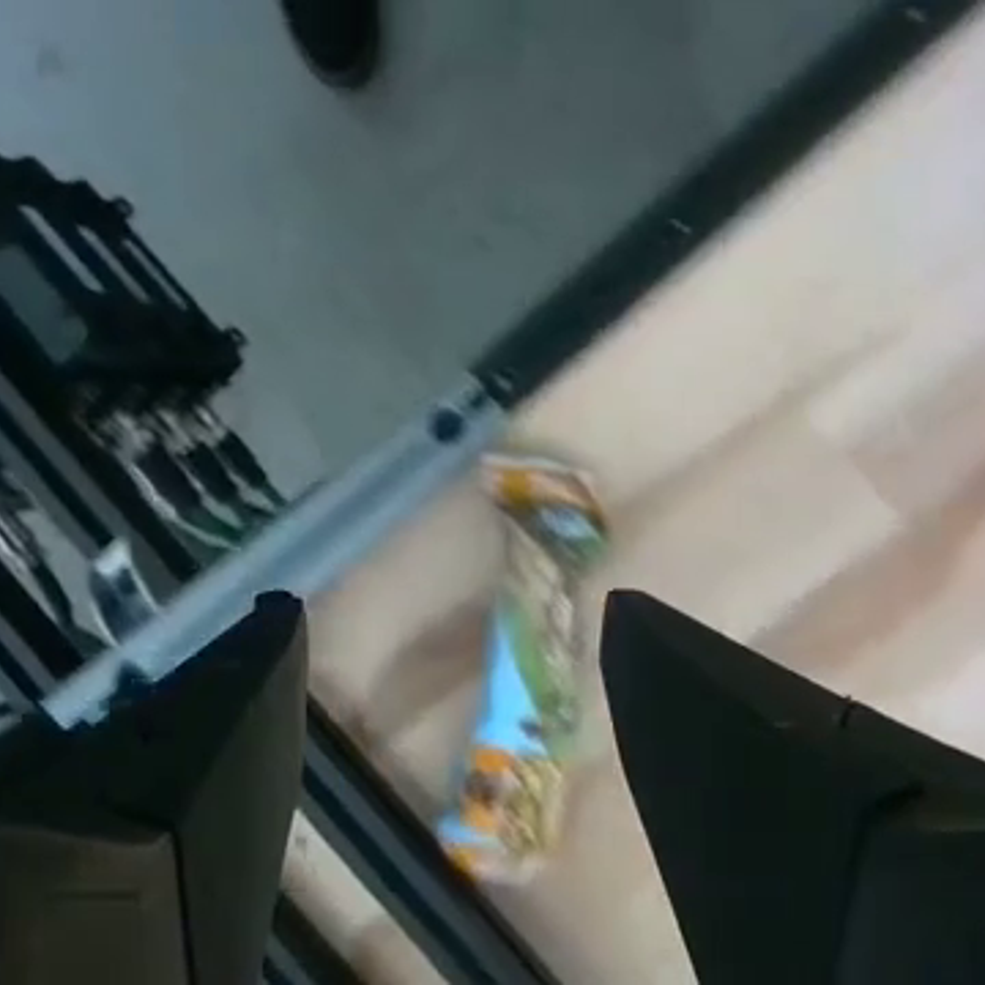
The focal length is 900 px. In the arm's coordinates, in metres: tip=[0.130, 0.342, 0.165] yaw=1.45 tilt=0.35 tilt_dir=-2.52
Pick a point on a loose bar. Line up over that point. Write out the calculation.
Loose bar: at (521, 666)
Spot straight below the gripper: (553, 502)
Gap right in the picture ≈ -0.008 m
Gap up in the picture ≈ -0.047 m
Picture right, in the arm's axes = (cos(yaw), sin(yaw)) = (cos(1.45), sin(1.45)) = (0.121, 0.993)
Picture up, in the arm's axes = (-sin(yaw), cos(yaw)) = (-0.993, 0.121)
Move = gap right × picture right + gap up × picture up = -0.008 × (0.121, 0.993) + (-0.047) × (-0.993, 0.121) = (0.046, -0.014) m
Goal = tip + move = (0.130, 0.342) + (0.046, -0.014) = (0.176, 0.328) m
Distance to move = √(0.046² + (-0.014)²) = 0.048 m
Lined up to begin with (within 0.02 m)? 0.048 ≥ 0.02, so no
